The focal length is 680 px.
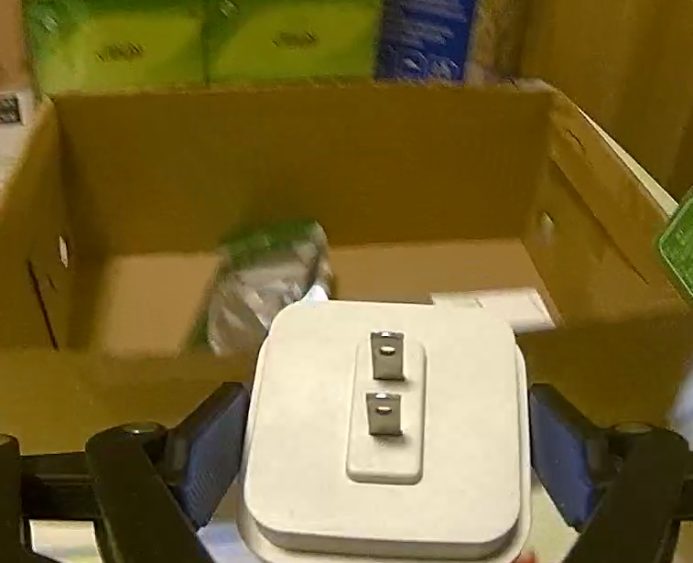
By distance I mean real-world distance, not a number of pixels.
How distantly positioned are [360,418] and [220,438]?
28mm

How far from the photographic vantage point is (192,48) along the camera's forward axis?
0.484 m

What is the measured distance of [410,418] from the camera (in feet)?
0.439

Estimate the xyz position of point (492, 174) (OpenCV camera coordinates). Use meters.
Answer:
(0.103, -0.075, 0.469)

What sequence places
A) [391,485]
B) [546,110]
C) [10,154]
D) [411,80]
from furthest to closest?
[411,80], [10,154], [546,110], [391,485]

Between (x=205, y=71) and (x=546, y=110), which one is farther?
(x=205, y=71)

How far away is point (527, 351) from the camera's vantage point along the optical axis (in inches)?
10.55

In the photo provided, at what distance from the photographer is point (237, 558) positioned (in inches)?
12.47

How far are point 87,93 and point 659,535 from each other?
0.399 m

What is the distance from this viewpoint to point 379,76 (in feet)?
1.855

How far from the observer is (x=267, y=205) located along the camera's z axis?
0.464m

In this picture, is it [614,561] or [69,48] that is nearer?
[614,561]

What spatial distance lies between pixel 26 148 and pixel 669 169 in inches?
35.00

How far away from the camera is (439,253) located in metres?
0.501

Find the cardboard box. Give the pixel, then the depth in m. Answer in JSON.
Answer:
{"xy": [312, 162], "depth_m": 0.444}

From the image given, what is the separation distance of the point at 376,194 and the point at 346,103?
7.5cm

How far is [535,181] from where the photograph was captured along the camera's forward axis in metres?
0.478

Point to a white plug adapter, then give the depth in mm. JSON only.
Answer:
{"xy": [387, 437], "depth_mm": 131}

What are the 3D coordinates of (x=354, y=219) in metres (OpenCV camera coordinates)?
(0.006, -0.044, 0.482)
